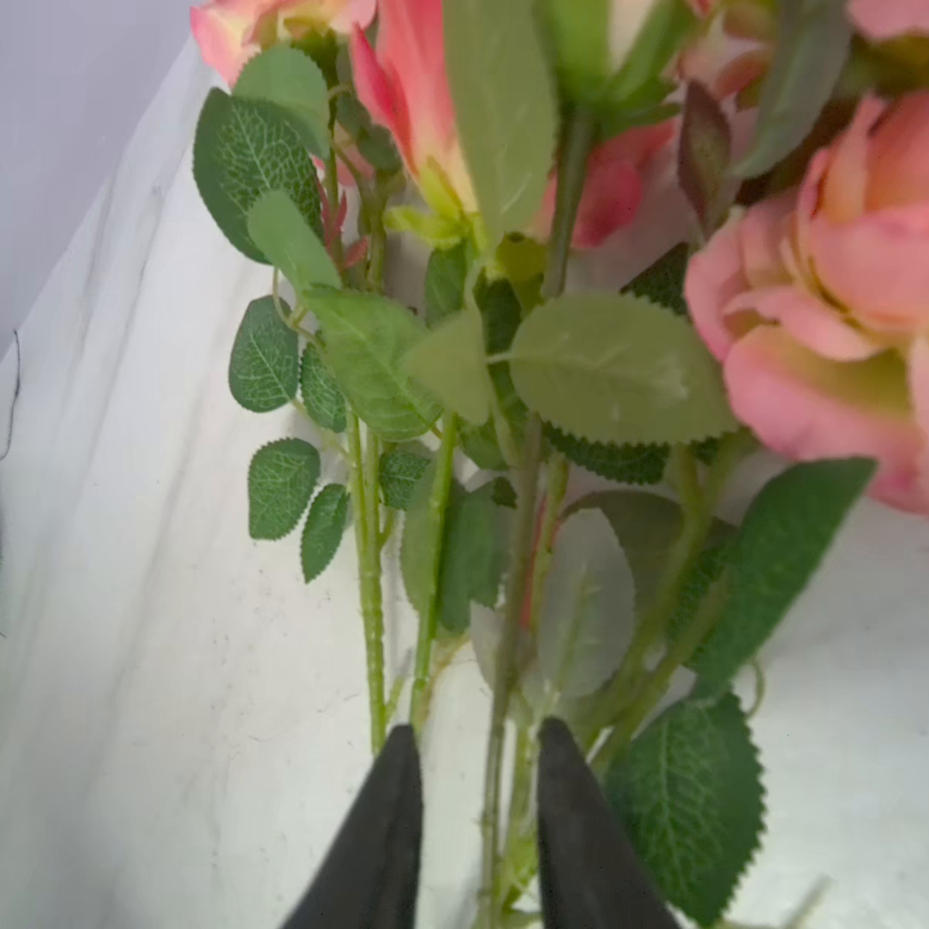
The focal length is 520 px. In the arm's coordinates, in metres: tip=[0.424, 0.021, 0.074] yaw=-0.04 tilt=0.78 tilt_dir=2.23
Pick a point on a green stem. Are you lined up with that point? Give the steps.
Green stem: pixel (438, 501)
Going straight down, the gripper lands at: (588, 675)
Offset right in the image ≈ -0.041 m
Offset up in the image ≈ 0.045 m
Image right, in the arm's axes = (cos(yaw), sin(yaw)) = (cos(-0.04), sin(-0.04)) = (0.999, -0.040)
Image up, in the arm's axes = (-sin(yaw), cos(yaw)) = (0.040, 0.999)
Move = offset right · image right + offset up · image up = -0.041 · (0.999, -0.040) + 0.045 · (0.040, 0.999) = (-0.039, 0.047) m
Target = tip + move = (0.424, 0.021) + (-0.039, 0.047) = (0.385, 0.068) m
Distance to move = √((-0.039)² + 0.047²) = 0.061 m
Lined up (within 0.02 m)? 0.061 ≥ 0.02, so no
